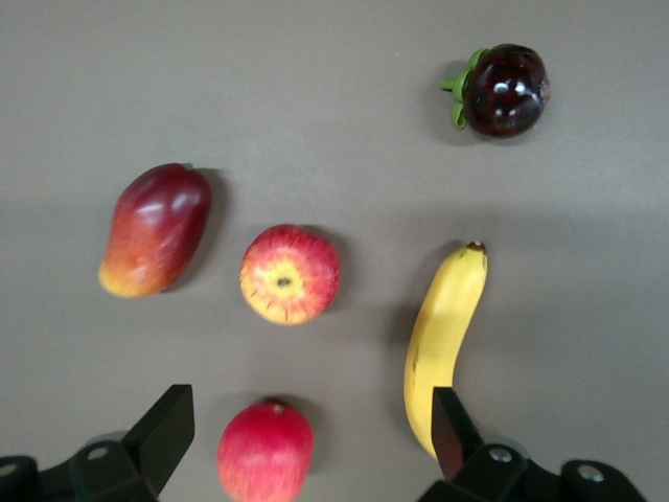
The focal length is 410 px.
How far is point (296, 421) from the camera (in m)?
0.33
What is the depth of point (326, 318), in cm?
34.9
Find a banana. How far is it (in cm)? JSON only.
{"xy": [456, 288], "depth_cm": 29.8}
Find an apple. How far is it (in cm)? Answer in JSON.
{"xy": [289, 276], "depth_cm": 28.2}
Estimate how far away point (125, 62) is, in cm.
33.7
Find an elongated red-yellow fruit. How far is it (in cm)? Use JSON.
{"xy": [161, 213], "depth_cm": 29.5}
